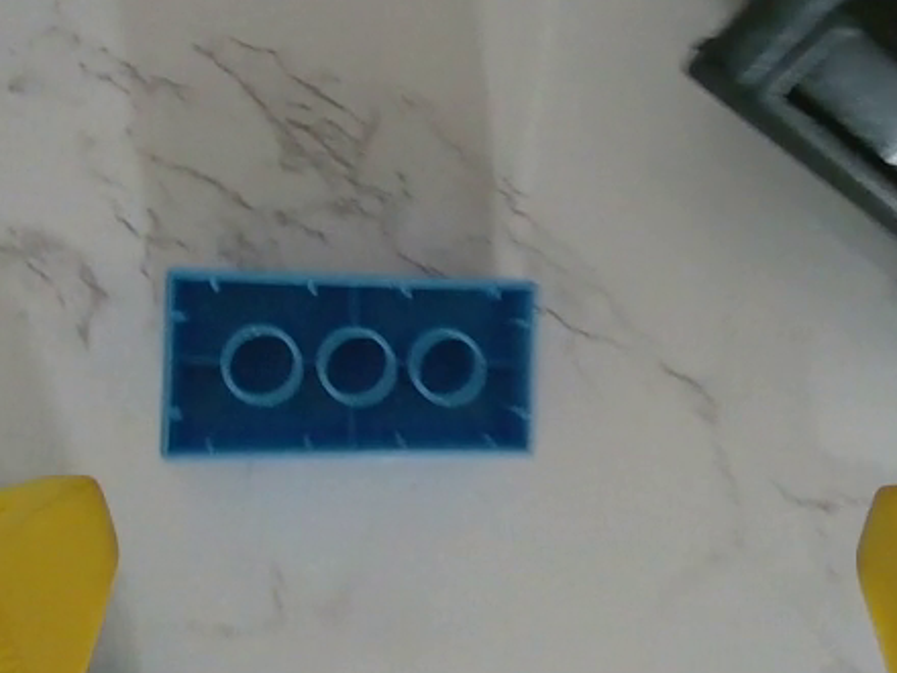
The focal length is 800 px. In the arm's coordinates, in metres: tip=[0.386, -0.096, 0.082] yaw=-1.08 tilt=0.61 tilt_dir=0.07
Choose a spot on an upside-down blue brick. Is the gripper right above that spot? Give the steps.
Upside-down blue brick: at (349, 366)
Where the gripper would land: (417, 455)
Gap right in the picture: about -0.011 m
Gap up in the picture: about 0.015 m
Picture right, in the arm's axes = (cos(yaw), sin(yaw)) = (cos(-1.08), sin(-1.08)) = (0.471, -0.882)
Picture up, in the arm's axes = (-sin(yaw), cos(yaw)) = (0.882, 0.471)
Move = gap right * picture right + gap up * picture up = -0.011 * (0.471, -0.882) + 0.015 * (0.882, 0.471) = (0.008, 0.017) m
Target = tip + move = (0.386, -0.096) + (0.008, 0.017) = (0.394, -0.079) m
Distance to move = sqrt(0.008^2 + 0.017^2) = 0.019 m
Lined up (within 0.02 m)? 0.019 < 0.02, so yes
